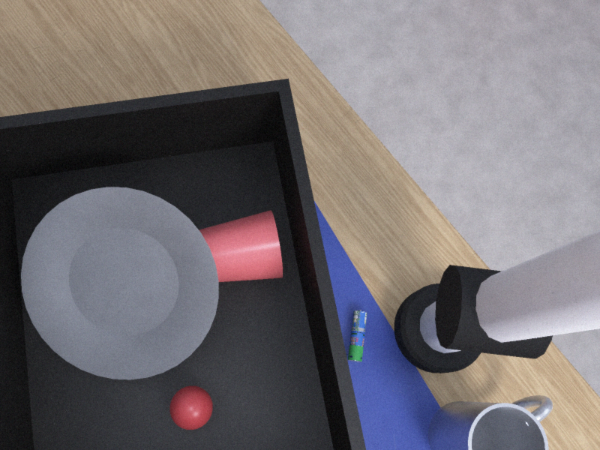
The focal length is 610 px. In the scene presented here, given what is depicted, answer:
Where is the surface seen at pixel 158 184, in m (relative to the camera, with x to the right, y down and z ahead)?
(-0.150, -0.043, 0.653)

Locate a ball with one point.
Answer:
[191, 407]

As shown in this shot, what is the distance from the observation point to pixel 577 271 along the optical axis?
31.9 cm

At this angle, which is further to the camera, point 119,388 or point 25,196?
point 25,196

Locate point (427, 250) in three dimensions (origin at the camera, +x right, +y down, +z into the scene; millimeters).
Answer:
(138, 28, 665)

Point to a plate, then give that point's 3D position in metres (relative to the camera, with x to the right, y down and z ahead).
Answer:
[119, 283], at (-0.169, 0.055, 0.577)

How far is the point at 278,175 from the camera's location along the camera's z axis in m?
0.668

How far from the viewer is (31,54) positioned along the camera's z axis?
0.685 metres

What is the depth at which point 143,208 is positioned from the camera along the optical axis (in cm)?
55.5

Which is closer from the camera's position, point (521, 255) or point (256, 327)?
point (256, 327)

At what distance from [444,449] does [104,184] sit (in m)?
0.429

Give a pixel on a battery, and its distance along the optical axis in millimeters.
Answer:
(357, 336), 618 millimeters

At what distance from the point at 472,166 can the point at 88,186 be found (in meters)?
1.195

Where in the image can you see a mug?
(491, 427)

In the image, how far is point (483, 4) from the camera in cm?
176.0

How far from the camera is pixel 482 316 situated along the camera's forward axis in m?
0.450

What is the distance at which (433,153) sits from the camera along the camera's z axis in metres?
1.624

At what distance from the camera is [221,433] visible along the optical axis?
59.3 centimetres

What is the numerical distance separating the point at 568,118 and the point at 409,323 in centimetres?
131.1

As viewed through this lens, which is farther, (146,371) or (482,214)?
(482,214)

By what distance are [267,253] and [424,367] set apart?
0.634 feet
